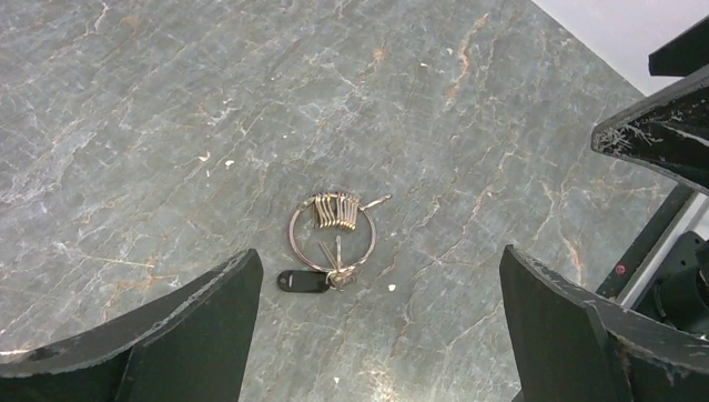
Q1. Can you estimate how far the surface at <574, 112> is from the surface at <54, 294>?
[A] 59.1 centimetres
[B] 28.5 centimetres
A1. A

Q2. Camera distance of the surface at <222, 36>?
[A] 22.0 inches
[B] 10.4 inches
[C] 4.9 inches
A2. A

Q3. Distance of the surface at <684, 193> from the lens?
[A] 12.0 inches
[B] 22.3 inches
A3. B

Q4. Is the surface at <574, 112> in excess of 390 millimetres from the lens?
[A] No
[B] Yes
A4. B

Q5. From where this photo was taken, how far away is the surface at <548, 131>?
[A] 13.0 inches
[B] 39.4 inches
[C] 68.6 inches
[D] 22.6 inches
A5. D

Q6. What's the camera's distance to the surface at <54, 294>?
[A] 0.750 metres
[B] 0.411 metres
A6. B

